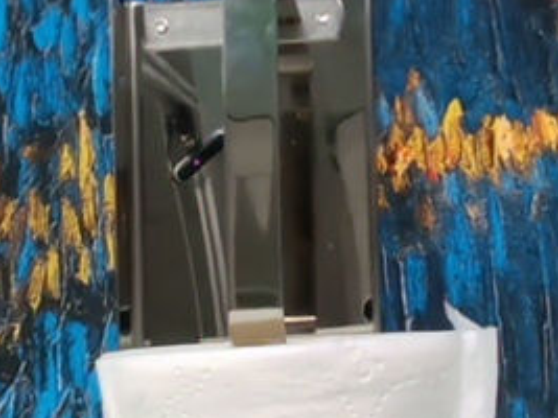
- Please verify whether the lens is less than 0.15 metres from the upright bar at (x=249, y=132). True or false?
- False
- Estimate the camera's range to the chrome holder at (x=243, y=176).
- 0.321 metres
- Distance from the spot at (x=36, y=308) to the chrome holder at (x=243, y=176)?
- 0.110 metres
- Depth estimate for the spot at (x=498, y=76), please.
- 0.381 metres
